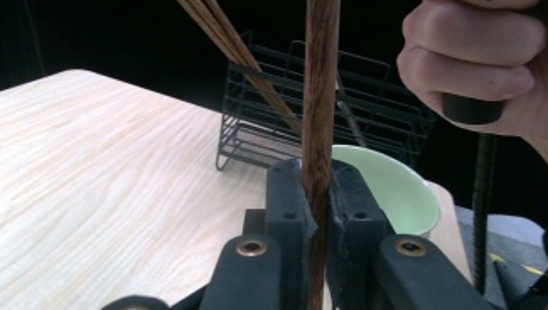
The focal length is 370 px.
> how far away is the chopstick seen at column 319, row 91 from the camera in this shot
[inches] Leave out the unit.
3.4
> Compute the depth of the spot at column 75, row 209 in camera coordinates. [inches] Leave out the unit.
12.9
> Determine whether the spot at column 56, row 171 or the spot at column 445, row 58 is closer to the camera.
spot at column 445, row 58
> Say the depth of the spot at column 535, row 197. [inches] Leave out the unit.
56.1
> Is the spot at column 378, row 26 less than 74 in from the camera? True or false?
True.
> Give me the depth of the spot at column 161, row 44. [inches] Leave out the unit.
48.7
